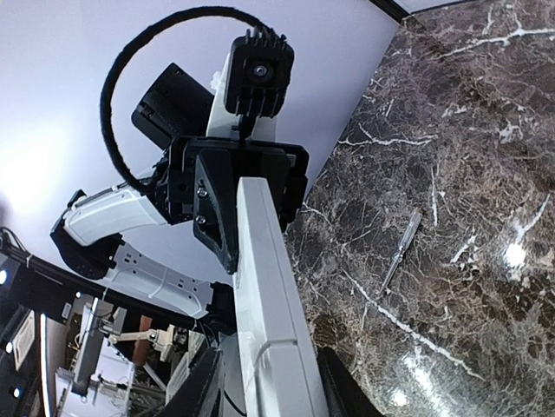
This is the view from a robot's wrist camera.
What's the spatial distance between the point at (209, 291) and the point at (43, 274), in mm? Digits only.
584

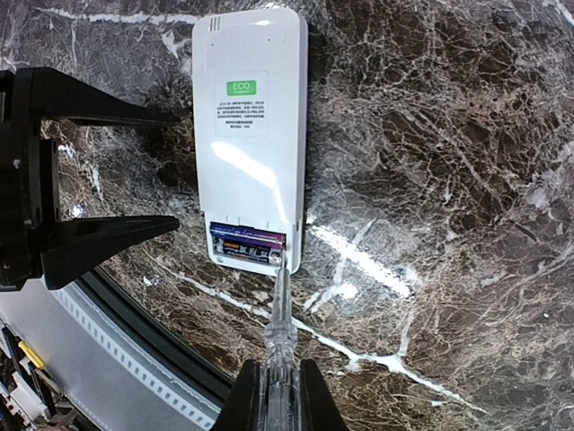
What's the spatial distance between the point at (117, 180) and the point at (436, 224), in mm? Digits only.
210

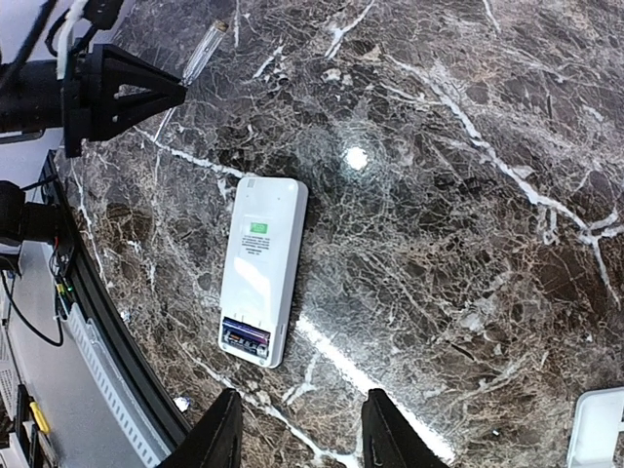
What's the spatial distance between the point at (204, 409) and the point at (299, 247), in mm? Digits only.
179

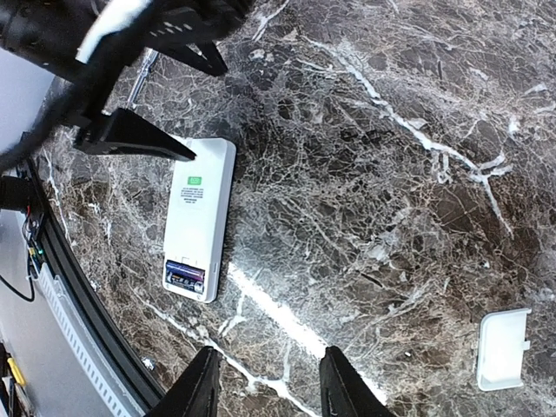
What's the spatial distance between the point at (281, 282) and the point at (268, 141), in mm? Digits only.
112

